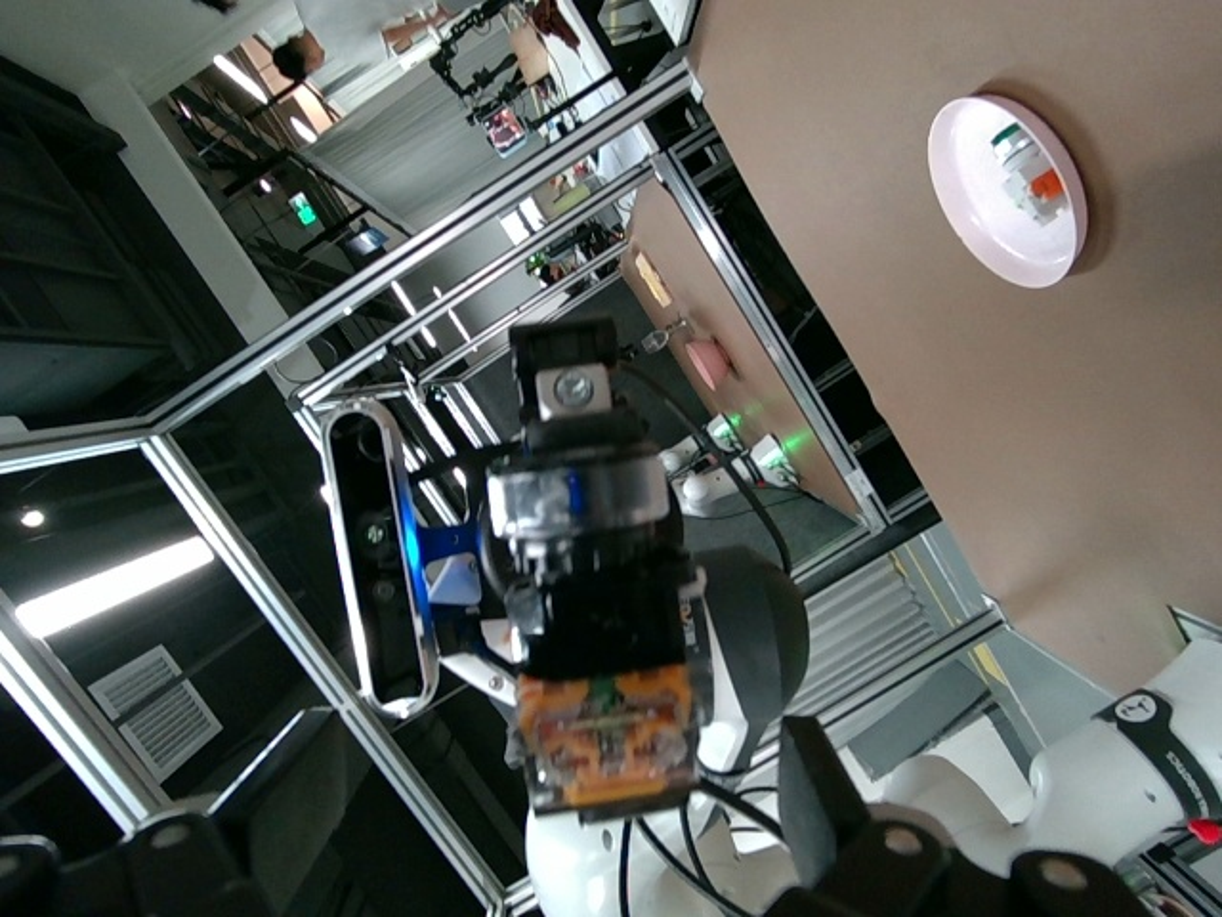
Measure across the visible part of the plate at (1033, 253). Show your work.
Real size ≈ 18.0 cm
Opposite edges: (956, 99), (1063, 278)
Size in the image = √((1063 − 956)² + (278 − 99)²) = 209 px
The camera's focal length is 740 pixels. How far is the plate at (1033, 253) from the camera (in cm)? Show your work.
Depth = focal length × real size ÷ size in the image = 740 × 18.0 ÷ 209 = 63.7 cm
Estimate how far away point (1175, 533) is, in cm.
72.9
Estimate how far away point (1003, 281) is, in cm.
75.6
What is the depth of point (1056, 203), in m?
0.59
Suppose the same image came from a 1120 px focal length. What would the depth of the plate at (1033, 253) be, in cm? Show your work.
Depth = focal length × real size ÷ size in the image = 1120 × 18.0 ÷ 209 = 96.5 cm
